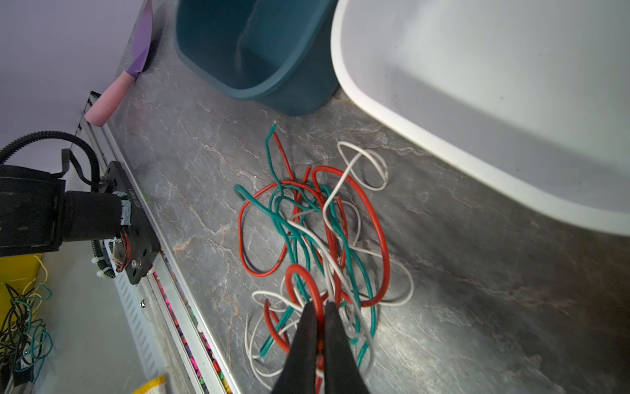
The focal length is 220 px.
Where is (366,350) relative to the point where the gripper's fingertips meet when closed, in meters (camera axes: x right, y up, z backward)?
(0.035, -0.056, -0.061)

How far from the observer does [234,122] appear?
24.6 cm

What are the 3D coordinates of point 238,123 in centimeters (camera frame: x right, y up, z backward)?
(-8.8, 6.8, -24.2)

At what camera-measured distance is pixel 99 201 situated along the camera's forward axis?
0.954ft

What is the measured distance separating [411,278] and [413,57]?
0.14m

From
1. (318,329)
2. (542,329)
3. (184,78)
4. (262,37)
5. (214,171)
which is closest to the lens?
(318,329)

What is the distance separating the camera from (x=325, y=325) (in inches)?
3.11

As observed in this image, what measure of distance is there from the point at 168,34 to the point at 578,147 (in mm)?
475

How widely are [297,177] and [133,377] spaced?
13.53 inches

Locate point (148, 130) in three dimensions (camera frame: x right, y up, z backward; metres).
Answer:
(-0.262, 0.085, -0.340)

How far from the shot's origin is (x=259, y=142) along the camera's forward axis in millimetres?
224

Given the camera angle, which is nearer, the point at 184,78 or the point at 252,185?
the point at 252,185

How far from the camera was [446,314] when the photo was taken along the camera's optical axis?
0.444 feet

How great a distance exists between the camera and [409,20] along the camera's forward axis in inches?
5.89

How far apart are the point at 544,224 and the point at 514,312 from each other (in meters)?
0.05

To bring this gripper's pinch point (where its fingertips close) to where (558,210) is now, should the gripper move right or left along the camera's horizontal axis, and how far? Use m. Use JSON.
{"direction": "right", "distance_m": 0.077}

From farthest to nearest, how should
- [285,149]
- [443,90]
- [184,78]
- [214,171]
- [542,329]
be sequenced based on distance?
1. [184,78]
2. [214,171]
3. [285,149]
4. [443,90]
5. [542,329]

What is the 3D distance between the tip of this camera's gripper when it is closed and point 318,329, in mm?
18

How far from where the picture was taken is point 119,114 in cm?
39.9

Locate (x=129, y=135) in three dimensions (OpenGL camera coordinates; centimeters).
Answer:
(-32.0, 8.5, -37.1)

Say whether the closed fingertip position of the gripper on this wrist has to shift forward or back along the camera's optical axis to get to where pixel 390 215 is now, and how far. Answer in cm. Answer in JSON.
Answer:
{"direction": "forward", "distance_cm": 6.2}

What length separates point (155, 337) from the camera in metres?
0.28

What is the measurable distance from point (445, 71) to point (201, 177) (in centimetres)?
26.1

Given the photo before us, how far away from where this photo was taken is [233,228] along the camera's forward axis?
0.23 meters

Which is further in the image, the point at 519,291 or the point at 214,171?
the point at 214,171

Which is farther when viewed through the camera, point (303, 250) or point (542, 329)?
point (303, 250)

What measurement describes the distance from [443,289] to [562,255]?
0.196 ft
